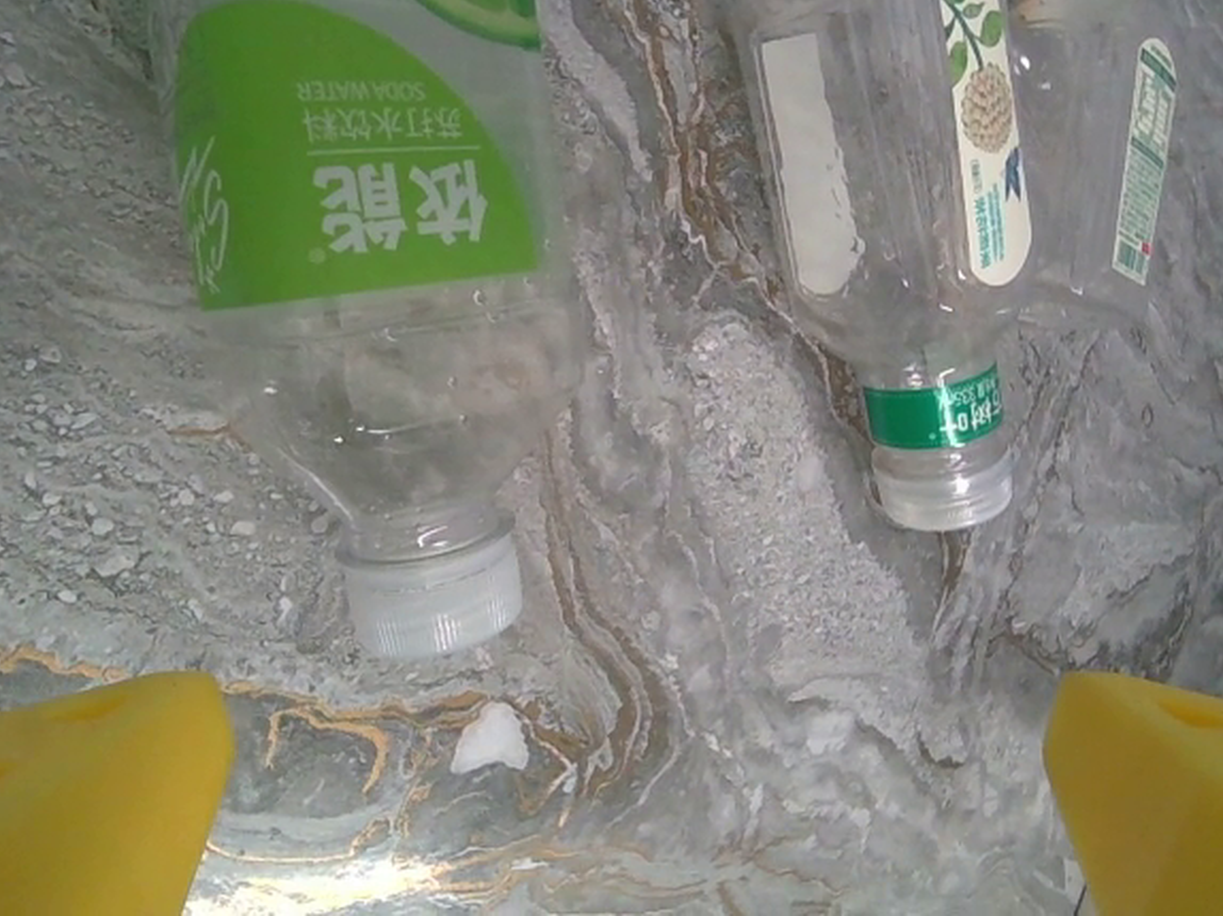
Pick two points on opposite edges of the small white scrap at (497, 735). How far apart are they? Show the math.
Physical size ≈ 1.6 cm
Endpoints: (458, 739), (522, 734)
Apparent size = √((522 - 458)² + (739 - 734)²) = 64 px
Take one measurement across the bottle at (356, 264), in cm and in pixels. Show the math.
Physical size ≈ 6.0 cm
Endpoints: (197, 286), (561, 236)
Apparent size = √((561 - 197)² + (286 - 236)²) = 367 px
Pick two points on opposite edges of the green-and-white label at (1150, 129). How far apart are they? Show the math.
Physical size ≈ 7.7 cm
Endpoints: (1131, 278), (1161, 44)
Apparent size = √((1161 - 1131)² + (278 - 44)²) = 236 px
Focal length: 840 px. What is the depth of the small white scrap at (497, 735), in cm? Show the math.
Depth = focal length × physical size / apparent size = 840 × 1.6 / 64 = 21.0 cm
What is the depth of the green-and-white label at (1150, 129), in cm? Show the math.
Depth = focal length × physical size / apparent size = 840 × 7.7 / 236 = 27.4 cm
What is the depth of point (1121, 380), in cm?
39.9
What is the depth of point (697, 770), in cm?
24.8
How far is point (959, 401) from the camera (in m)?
0.235
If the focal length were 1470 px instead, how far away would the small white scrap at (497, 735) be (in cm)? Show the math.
Depth = focal length × physical size / apparent size = 1470 × 1.6 / 64 = 36.8 cm
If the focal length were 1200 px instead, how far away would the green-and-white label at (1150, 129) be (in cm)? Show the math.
Depth = focal length × physical size / apparent size = 1200 × 7.7 / 236 = 39.2 cm
